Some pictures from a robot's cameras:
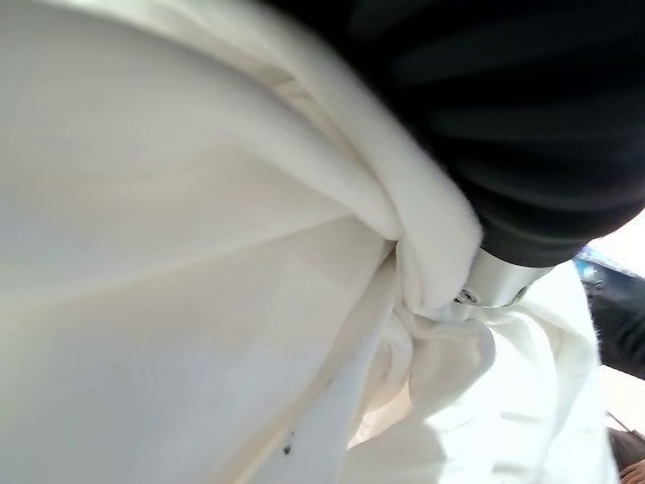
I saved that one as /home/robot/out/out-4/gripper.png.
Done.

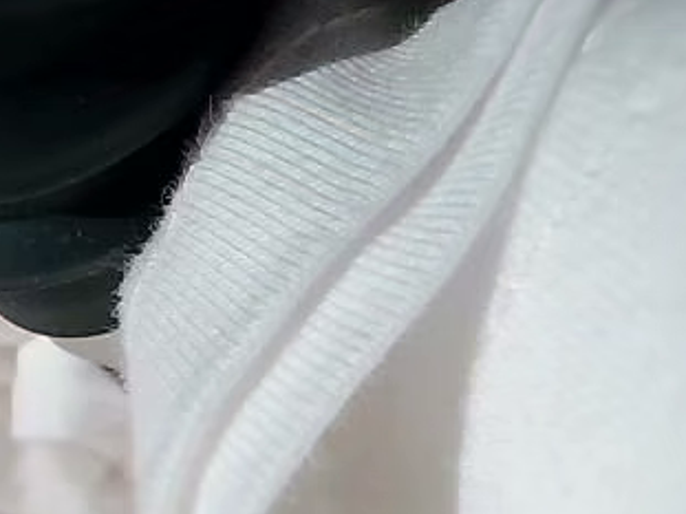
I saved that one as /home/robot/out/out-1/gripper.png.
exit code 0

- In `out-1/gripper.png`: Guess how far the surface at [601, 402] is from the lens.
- It's about 7.7 cm away.
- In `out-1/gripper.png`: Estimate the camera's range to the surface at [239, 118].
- Looks like 6.6 cm.
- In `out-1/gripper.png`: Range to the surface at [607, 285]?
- It's roughly 7.7 cm from the lens.
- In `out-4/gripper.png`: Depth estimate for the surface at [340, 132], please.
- 7.5 cm from the camera.
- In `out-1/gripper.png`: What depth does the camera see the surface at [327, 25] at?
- I'd estimate 6.7 cm.
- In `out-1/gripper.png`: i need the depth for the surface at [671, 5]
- Close to 7.5 cm.
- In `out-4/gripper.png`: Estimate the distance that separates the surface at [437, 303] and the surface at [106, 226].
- roughly 10.0 cm
